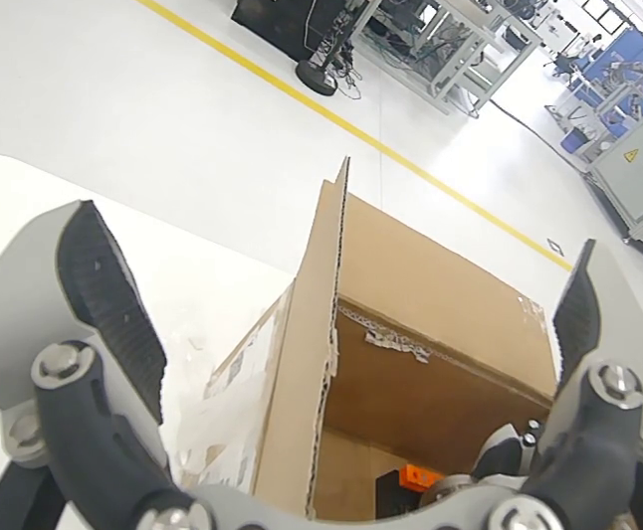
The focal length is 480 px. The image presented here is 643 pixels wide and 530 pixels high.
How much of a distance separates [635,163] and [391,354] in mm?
5033

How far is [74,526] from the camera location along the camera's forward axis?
1.116ft

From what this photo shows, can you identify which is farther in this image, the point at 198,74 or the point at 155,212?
the point at 198,74

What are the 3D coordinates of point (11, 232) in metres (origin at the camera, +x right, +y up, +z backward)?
(-0.286, 0.030, -0.454)

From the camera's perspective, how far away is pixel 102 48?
68.06 inches

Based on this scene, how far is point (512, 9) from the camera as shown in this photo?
374.5 cm

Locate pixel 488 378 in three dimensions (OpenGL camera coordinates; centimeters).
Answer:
(15.3, -10.4, -43.7)

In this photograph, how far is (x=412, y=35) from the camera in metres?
3.884

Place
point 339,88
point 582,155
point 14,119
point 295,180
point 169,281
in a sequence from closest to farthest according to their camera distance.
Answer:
point 169,281, point 14,119, point 295,180, point 339,88, point 582,155

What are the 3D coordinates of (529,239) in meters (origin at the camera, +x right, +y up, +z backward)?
(1.325, 0.161, -2.948)

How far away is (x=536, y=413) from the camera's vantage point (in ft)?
1.526

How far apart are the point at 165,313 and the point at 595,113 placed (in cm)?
601.2

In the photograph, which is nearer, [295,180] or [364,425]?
[364,425]

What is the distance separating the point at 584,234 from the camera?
3646 millimetres

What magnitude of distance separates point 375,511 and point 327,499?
55mm

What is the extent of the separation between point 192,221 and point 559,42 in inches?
254.36

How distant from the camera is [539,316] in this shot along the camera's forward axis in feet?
1.735

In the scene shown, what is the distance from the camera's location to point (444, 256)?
48.8 centimetres

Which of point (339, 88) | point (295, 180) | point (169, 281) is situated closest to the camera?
point (169, 281)

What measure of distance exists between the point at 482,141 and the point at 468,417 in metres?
3.611

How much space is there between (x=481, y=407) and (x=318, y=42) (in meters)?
2.502

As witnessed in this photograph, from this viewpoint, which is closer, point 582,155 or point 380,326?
point 380,326

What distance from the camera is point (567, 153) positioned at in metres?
5.118
